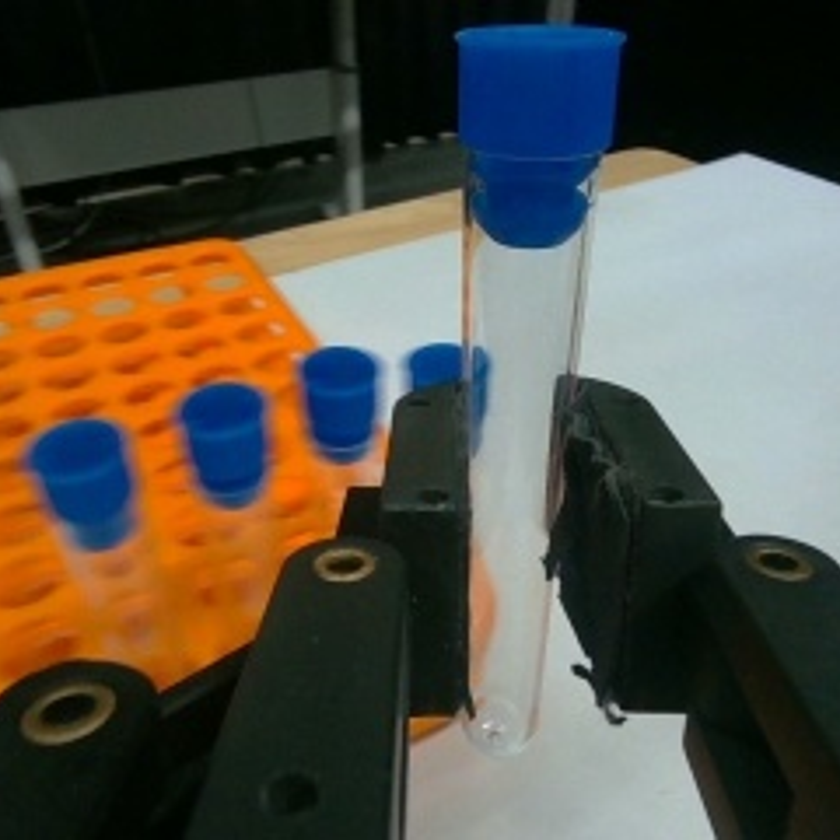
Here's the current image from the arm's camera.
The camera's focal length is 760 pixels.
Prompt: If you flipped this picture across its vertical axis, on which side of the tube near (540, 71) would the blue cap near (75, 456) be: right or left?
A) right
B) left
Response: A) right

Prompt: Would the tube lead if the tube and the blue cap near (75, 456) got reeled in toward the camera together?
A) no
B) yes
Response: B) yes

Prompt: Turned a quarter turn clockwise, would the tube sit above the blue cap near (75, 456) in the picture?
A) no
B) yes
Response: A) no

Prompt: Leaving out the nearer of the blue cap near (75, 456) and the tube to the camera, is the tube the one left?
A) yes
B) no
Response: B) no

